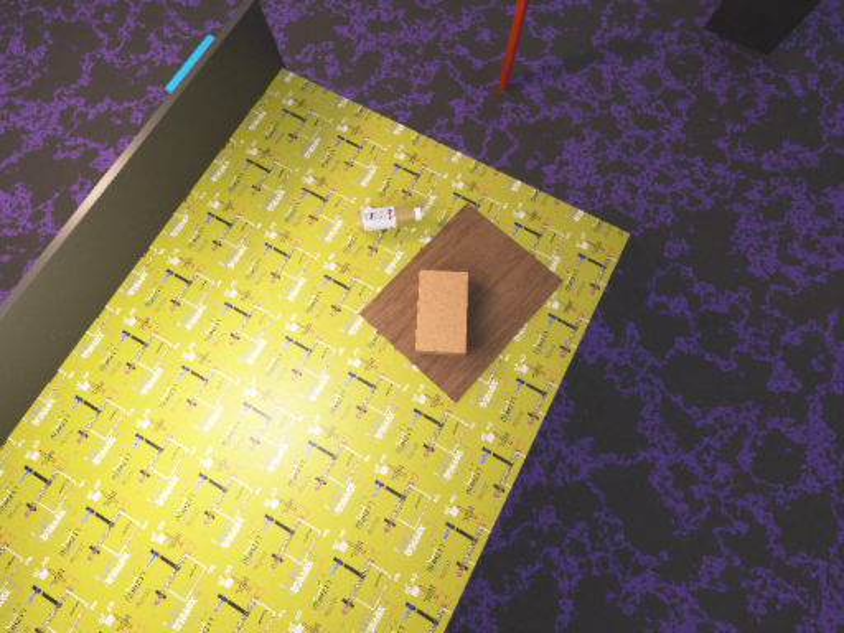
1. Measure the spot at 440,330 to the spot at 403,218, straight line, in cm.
29 centimetres.
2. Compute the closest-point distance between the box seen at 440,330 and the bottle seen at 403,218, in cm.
13 centimetres.
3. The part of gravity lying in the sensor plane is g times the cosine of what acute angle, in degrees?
77°.
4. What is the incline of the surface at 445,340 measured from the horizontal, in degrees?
0°.
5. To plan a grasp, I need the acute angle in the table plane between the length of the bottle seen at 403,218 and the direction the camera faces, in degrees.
83°.
